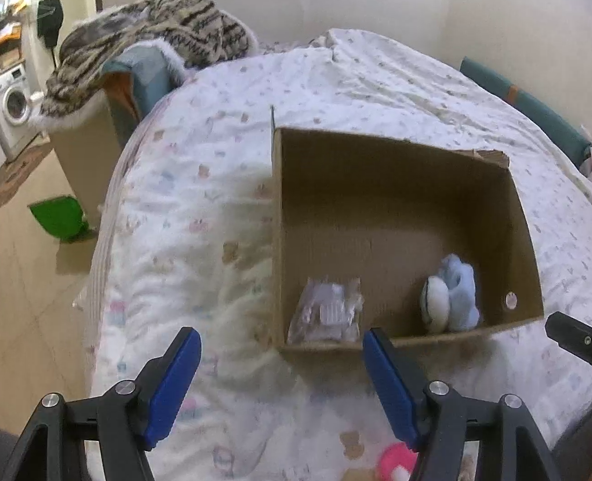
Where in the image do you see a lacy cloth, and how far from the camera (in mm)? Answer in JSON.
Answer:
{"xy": [397, 466], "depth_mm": 166}

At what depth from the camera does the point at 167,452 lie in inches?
6.81

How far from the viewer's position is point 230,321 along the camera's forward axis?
0.27m

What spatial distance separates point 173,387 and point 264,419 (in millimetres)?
166

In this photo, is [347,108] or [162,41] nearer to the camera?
[162,41]

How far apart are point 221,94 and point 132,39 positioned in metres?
0.27

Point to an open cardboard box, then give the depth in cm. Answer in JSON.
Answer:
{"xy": [399, 161], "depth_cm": 27.7}

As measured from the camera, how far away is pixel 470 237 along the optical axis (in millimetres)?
341

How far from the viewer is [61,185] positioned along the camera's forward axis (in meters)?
1.19

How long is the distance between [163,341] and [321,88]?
0.84 m

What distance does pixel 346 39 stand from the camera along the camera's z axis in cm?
111.7

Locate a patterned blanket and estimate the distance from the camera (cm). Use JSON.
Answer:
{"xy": [149, 33], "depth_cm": 44.9}

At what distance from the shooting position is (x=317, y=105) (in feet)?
2.26

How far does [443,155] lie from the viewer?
0.26m

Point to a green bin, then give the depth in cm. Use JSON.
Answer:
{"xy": [58, 220], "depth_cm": 81.1}

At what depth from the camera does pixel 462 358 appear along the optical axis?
0.26 metres

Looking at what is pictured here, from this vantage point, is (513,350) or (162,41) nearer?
(513,350)

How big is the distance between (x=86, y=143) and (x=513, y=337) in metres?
1.00

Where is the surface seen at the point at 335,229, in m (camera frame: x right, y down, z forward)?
(0.045, -0.013, 0.322)

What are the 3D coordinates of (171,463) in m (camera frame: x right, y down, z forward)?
(-0.106, 0.191, 0.167)

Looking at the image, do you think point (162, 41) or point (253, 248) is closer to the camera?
point (253, 248)
